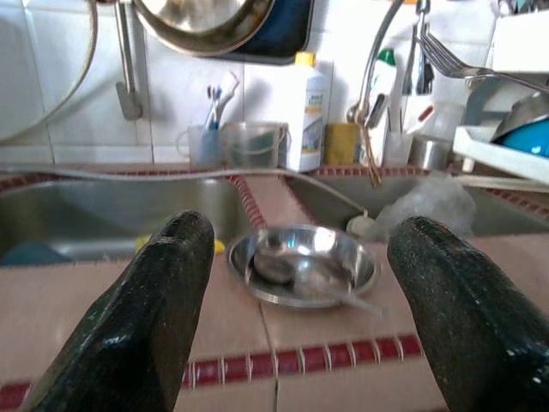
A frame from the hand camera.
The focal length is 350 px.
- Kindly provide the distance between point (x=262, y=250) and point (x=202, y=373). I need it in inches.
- 5.7 in
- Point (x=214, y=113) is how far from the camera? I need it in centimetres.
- 63.7 cm
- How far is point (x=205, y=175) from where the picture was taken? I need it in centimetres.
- 65.2 cm
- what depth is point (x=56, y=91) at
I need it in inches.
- 24.7 in
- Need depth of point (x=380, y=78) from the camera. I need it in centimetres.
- 70.3 cm
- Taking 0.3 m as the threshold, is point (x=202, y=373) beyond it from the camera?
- no
